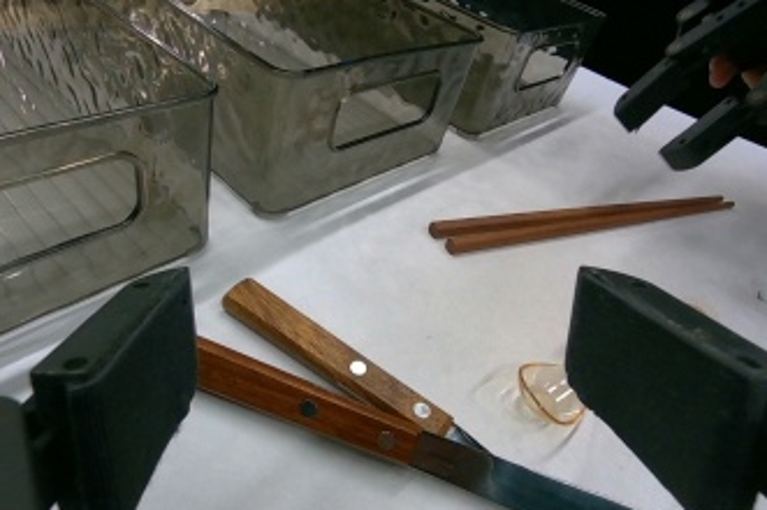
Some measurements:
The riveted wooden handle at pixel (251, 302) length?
95 mm
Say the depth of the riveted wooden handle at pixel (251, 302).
197 mm
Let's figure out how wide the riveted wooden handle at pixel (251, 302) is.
14 mm
